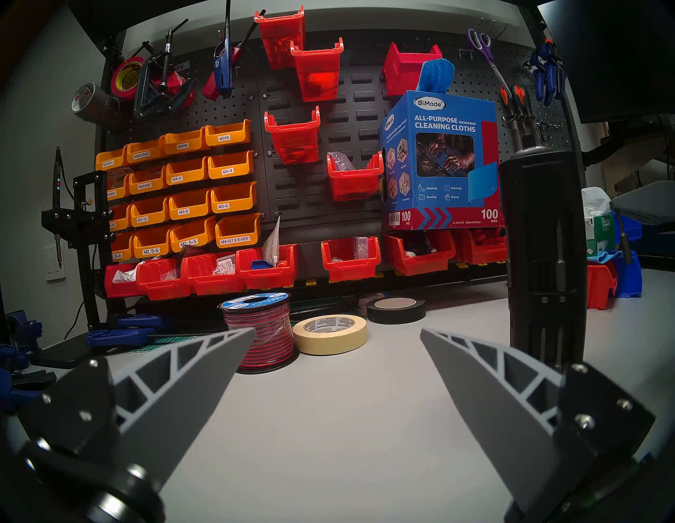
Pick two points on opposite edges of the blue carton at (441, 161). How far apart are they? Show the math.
Real size: about 23.3 cm
Opposite edges: (440, 94), (443, 228)
Size in pixels = sqrt((443 - 440)^2 + (228 - 94)^2) = 134 px
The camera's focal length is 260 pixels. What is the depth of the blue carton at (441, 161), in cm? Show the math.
Depth = focal length * real size / size in pixels = 260 * 23.3 / 134 = 45.2 cm
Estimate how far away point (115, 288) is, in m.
0.46
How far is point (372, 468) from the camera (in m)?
0.16
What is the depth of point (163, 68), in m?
0.45
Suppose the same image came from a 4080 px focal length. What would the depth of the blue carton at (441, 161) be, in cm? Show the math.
Depth = focal length * real size / size in pixels = 4080 * 23.3 / 134 = 709.4 cm
